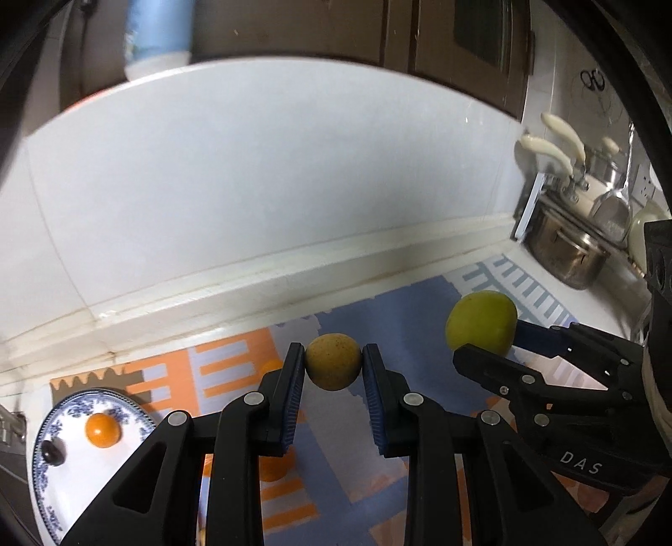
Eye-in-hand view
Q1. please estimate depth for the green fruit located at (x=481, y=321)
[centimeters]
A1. 12.8 cm

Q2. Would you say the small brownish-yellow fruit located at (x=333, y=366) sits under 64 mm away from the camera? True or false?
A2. false

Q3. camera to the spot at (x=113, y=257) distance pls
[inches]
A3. 6.6 in

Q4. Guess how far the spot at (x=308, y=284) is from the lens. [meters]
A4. 0.280 m

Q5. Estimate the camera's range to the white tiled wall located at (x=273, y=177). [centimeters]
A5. 20.3 cm

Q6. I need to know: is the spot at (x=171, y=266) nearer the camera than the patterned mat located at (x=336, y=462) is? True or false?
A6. false

